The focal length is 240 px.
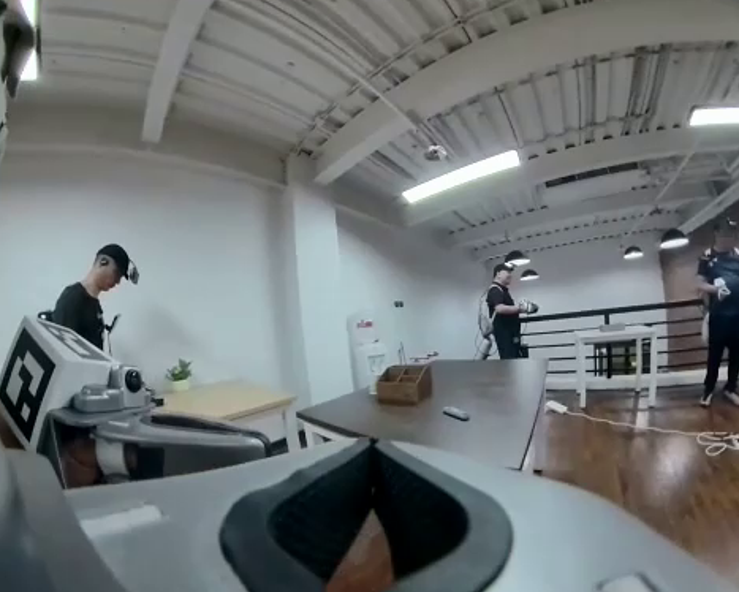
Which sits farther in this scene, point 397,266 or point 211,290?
point 397,266

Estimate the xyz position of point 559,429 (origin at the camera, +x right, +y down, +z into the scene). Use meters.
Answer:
(1.705, 1.142, 1.596)

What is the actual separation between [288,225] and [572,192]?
3.682 metres

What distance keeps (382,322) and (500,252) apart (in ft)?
13.484

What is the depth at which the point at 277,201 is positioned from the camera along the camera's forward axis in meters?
2.317

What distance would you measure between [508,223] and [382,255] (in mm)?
2875

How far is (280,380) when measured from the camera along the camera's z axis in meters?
2.045

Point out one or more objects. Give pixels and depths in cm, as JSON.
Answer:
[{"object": "knife", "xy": [454, 413], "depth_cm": 64.8}]

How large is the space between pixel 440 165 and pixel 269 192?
2059mm

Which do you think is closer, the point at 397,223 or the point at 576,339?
the point at 576,339

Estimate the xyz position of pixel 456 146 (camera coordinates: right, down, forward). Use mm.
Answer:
(972, -1713, 2454)

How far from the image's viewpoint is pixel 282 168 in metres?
2.278

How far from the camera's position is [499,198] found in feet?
12.185

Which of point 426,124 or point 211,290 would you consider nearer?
point 211,290

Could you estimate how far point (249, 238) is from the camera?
6.727 feet

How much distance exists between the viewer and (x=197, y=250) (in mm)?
1703

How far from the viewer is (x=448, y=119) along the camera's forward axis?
2.053 metres

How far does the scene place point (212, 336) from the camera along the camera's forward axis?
5.564 ft
